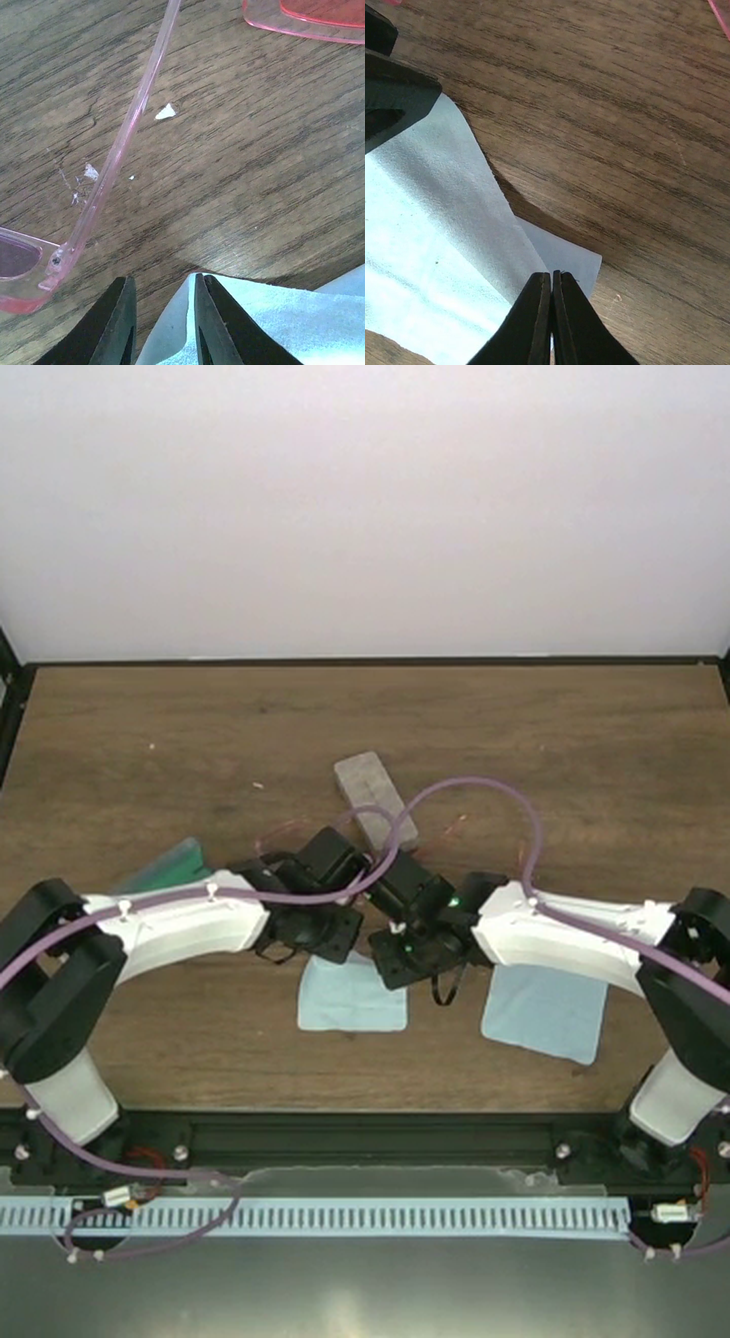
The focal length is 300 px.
Q: depth of the spot at x=278, y=298
Answer in inches. Roughly is fine. Leave out the unit.
A: 5
Q: Distance between the sunglasses near x=108, y=160 and the spot at x=293, y=123 please
Answer in inches. Roughly is fine. Leave out the unit.
A: 3
Q: Please report the distance between the lens and the tabletop near x=260, y=152. Answer in inches. Roughly is fine. Leave out the unit.
A: 5
